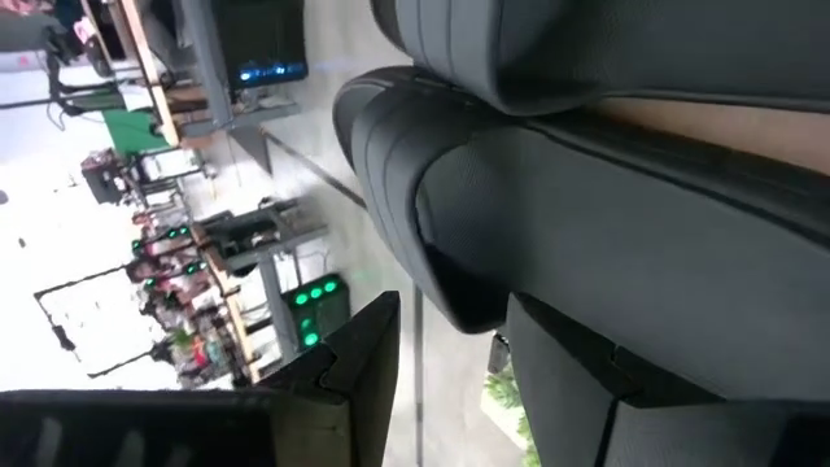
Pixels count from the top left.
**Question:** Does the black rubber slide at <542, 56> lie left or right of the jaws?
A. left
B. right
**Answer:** B

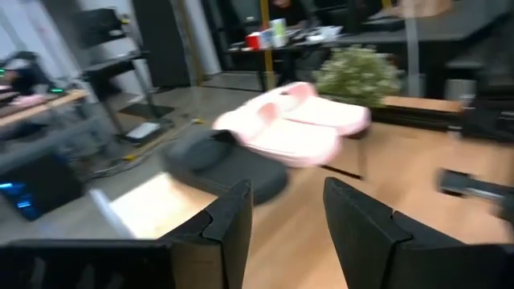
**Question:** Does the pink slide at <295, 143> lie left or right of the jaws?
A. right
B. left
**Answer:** A

